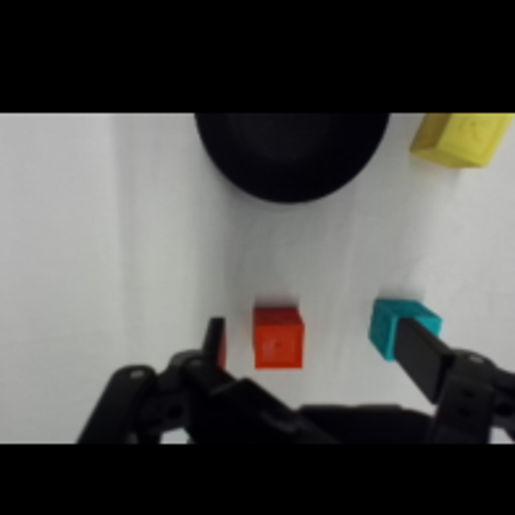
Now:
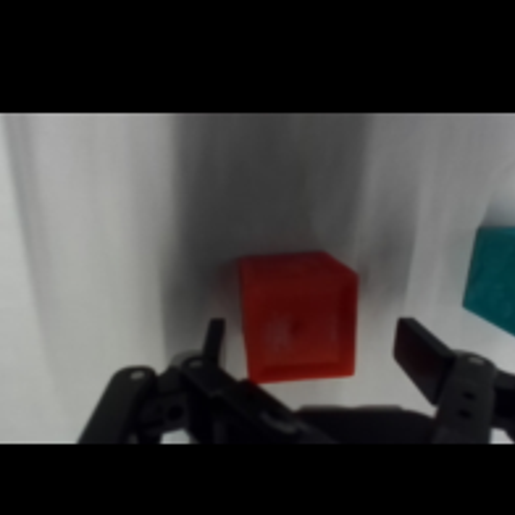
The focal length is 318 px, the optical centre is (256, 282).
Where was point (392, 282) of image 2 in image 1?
[330, 323]
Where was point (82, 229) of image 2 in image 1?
[182, 292]
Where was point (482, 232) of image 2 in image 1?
[377, 301]
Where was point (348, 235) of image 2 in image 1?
[307, 299]
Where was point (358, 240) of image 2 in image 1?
[313, 302]
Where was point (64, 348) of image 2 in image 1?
[166, 346]
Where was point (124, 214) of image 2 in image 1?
[202, 286]
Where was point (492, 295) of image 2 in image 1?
[376, 334]
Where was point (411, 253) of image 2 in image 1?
[339, 309]
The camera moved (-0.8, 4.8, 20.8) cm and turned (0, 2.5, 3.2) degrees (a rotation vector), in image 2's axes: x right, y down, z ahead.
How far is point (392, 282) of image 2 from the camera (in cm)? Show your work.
Match in image 1: (330, 323)
Lens distortion: small
Without the rotation = (330, 323) rotated by (0, -2.5, -3.2) degrees = (318, 319)
Parallax in x = 318 - 392 = -74 px
Pixels from centre = 318 - 256 = 62 px
Depth = (focal length * move right - pixels from centre * move ahead) / parallax = (318 * (-0.8) - 62 * 20.8) / (-74) = (-254.4 - 1289.6) / (-74) = -1544 / (-74) = 20.9 cm
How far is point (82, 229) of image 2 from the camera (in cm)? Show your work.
Match in image 1: (182, 292)
Lens distortion: small
Without the rotation = (182, 292) rotated by (0, -2.5, -3.2) degrees = (168, 297)
Parallax in x = 168 - 82 = 86 px
Pixels from centre = 168 - 256 = -88 px
Depth = (focal length * move right - pixels from centre * move ahead) / parallax = (318 * (-0.8) - (-88) * 20.8) / 86 = (-254.4 - (-1830.4)) / 86 = 1576 / 86 = 18.3 cm
